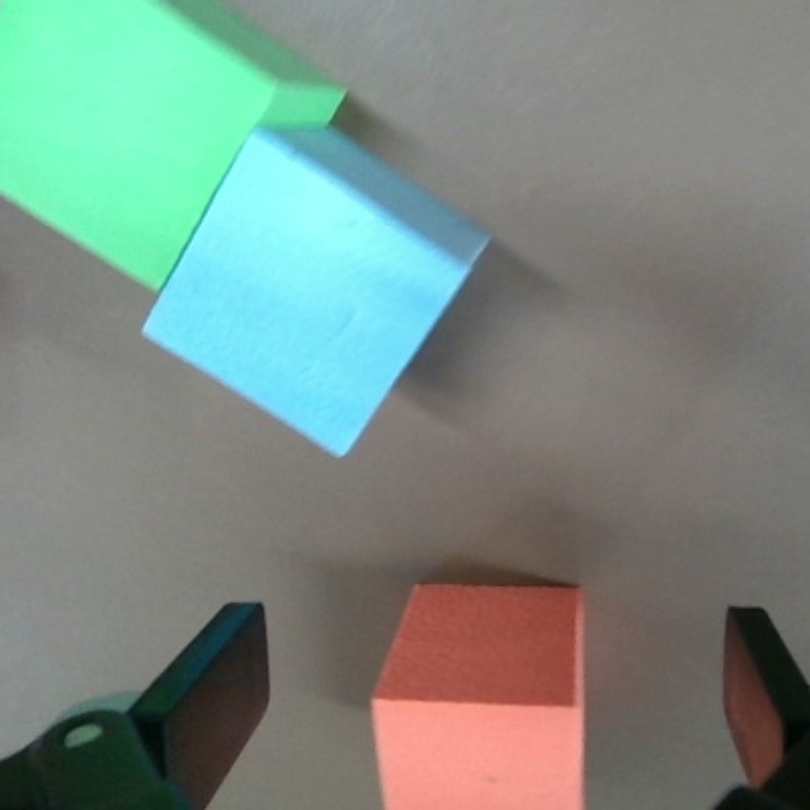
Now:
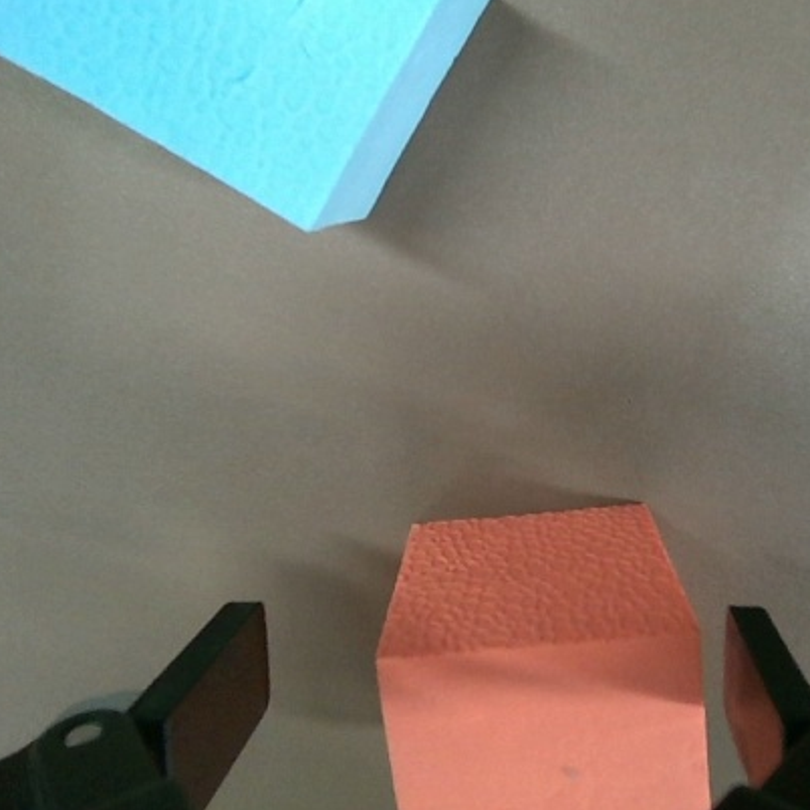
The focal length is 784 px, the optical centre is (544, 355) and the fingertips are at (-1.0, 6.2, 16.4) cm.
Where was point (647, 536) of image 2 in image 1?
[570, 620]
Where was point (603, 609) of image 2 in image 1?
[523, 680]
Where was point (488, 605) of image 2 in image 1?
[451, 665]
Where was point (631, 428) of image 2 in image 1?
[570, 539]
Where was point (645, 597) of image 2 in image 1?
[553, 674]
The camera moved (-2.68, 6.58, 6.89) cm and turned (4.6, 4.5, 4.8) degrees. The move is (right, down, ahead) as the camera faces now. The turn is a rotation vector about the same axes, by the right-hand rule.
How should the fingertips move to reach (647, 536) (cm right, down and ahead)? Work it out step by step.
Match in image 1: (570, 620)
Lens distortion: small
With the camera's turn undone = (570, 620) rotated by (-4.6, -4.5, -4.8) degrees = (534, 691)
Parallax in y = 691 - 536 = 155 px
Pixels from centre = 691 - 355 = 336 px
Depth = (focal length × move down - pixels from centre × move ahead) / parallax = (784 × 6.58 - 336 × 6.89) / 155 = (5158.72 - 2315.04) / 155 = 2843.68 / 155 = 18.3 cm
Right of the camera = (x - centre x) × depth / focal length = (647 - 544) × 18.3 / 784 = 2.4 cm
Down from the camera = (y - centre y) × depth / focal length = (536 - 355) × 18.3 / 784 = 4.2 cm
Offset = (right, down, depth) - fingertips = (2.4, 4.2, 18.3) - (-1.0, 6.2, 16.4) = (3.4, -2.0, 1.9) cm
Between the fingers? no
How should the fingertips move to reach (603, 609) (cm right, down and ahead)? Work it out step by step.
Match in image 1: (523, 680)
Lens distortion: small
With the camera's turn undone = (523, 680) rotated by (-4.6, -4.5, -4.8) degrees = (490, 761)
Parallax in y = 761 - 609 = 152 px
Pixels from centre = 761 - 355 = 406 px
Depth = (focal length × move down - pixels from centre × move ahead) / parallax = (784 × 6.58 - 406 × 6.89) / 152 = (5158.72 - 2797.34) / 152 = 2361.38 / 152 = 15.5 cm
Right of the camera = (x - centre x) × depth / focal length = (603 - 544) × 15.5 / 784 = 1.2 cm
Down from the camera = (y - centre y) × depth / focal length = (609 - 355) × 15.5 / 784 = 5.0 cm
Offset = (right, down, depth) - fingertips = (1.2, 5.0, 15.5) - (-1.0, 6.2, 16.4) = (2.2, -1.2, -0.9) cm
Between the fingers? maybe
